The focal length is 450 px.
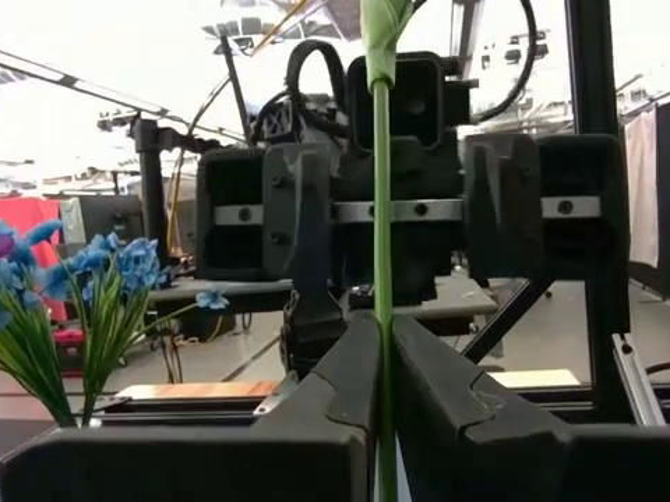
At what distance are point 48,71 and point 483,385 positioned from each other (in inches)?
160.60

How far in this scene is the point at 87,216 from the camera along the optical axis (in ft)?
12.228

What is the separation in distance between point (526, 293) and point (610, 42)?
29.1 cm

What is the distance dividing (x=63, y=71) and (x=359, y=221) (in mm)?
3991

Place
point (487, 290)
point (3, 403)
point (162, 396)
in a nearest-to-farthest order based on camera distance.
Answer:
1. point (162, 396)
2. point (487, 290)
3. point (3, 403)

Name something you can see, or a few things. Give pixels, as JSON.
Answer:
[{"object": "thin green flower stem", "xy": [383, 279]}]

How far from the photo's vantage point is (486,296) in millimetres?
1001

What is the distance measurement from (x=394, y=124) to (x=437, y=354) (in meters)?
0.165

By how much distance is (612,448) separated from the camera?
34 millimetres

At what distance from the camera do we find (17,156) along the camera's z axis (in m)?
4.473

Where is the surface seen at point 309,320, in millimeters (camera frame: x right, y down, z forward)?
(-32, 85, 560)

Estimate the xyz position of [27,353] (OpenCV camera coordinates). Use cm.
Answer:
(-26.7, 8.9, 39.3)

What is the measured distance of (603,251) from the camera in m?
0.190

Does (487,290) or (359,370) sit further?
(487,290)

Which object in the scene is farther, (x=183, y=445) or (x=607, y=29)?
(x=607, y=29)

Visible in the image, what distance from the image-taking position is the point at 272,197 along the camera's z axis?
0.630ft

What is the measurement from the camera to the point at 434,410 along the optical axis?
66 mm

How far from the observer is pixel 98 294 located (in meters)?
0.452
